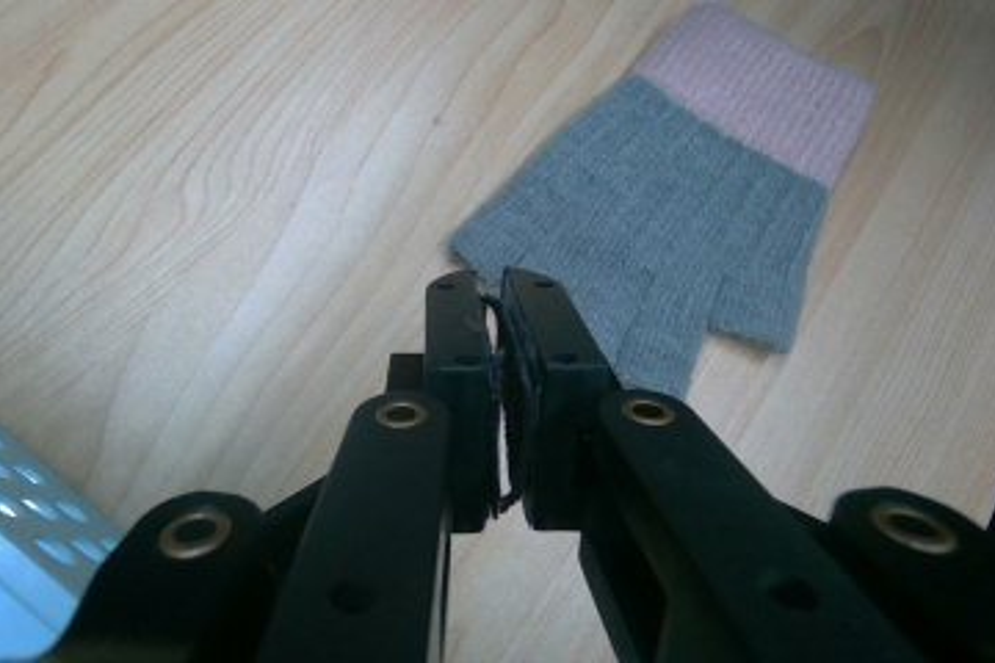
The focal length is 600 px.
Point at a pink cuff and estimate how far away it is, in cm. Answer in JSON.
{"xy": [758, 89], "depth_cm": 24.4}
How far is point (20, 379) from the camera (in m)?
0.18
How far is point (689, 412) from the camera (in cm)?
7.6
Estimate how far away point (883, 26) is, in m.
0.26
